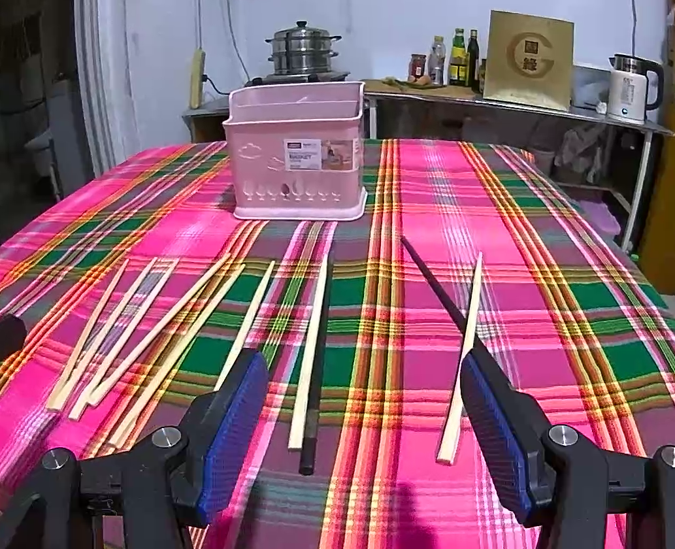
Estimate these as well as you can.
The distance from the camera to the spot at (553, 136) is 141.0 centimeters.
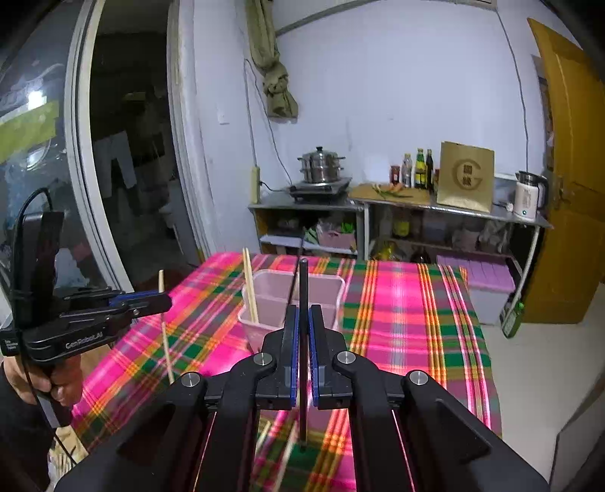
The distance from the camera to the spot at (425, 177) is 128.2 centimeters.
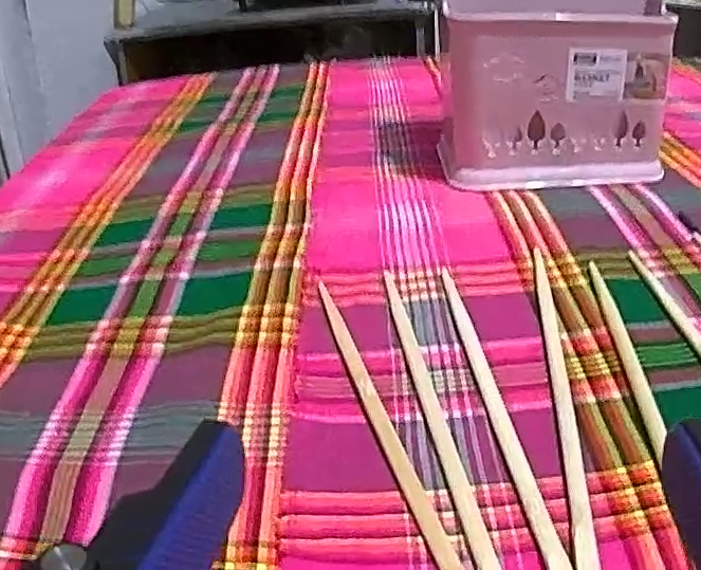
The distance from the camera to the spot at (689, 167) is 40.5 centimeters.
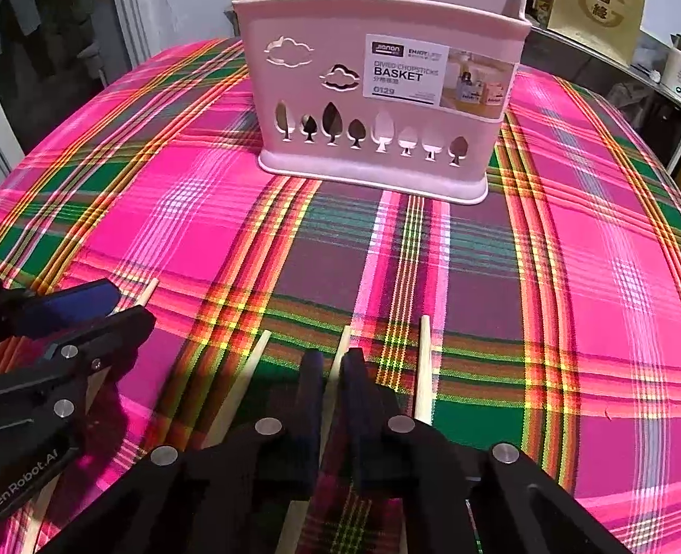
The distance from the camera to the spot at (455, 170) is 17.5 centimeters.
